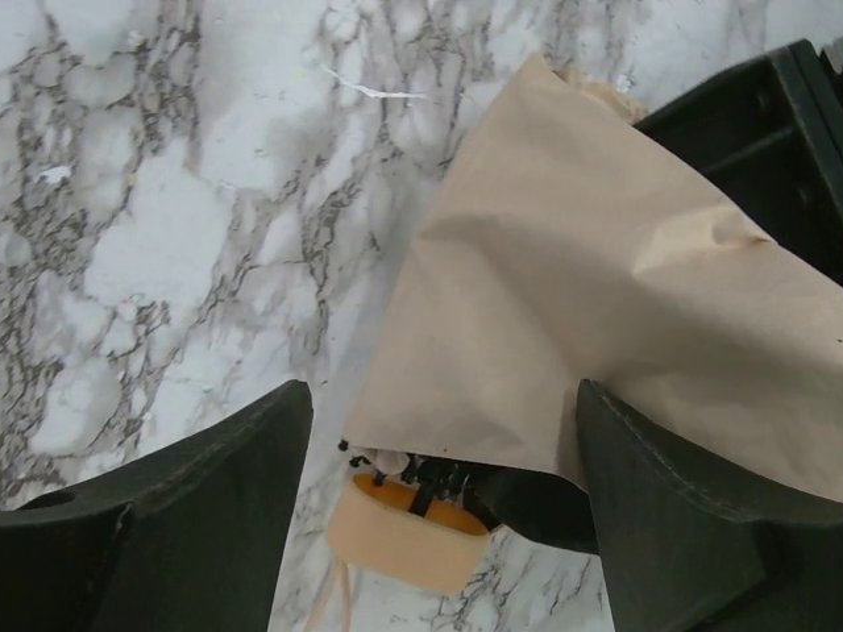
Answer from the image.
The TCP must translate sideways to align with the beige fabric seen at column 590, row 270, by 3.3 centimeters to the right.
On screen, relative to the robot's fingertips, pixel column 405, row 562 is lower.
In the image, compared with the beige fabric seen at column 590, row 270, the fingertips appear lower.
